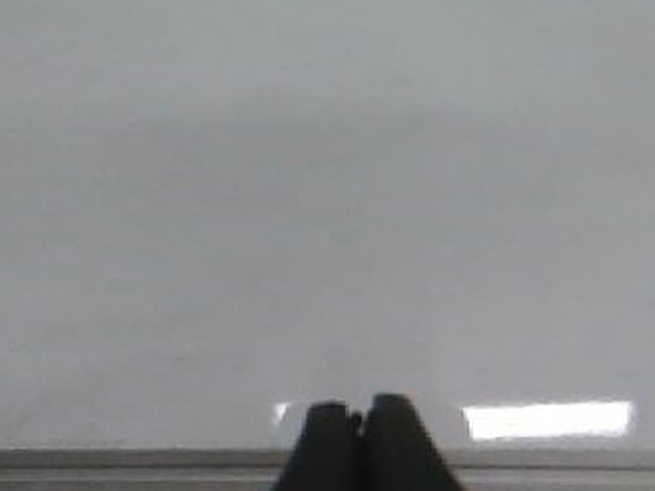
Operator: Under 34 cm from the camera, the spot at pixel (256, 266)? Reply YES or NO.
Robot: YES
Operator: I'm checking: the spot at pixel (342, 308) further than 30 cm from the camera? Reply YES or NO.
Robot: NO
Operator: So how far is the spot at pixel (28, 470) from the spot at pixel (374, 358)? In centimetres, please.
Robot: I get 6.1 cm.
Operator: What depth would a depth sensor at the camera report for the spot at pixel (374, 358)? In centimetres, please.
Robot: Looks like 17.6 cm.
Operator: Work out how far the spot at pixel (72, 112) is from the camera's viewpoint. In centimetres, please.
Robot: Estimated at 17.5 cm.
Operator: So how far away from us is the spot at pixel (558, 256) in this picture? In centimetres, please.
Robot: Looks like 17.8 cm.
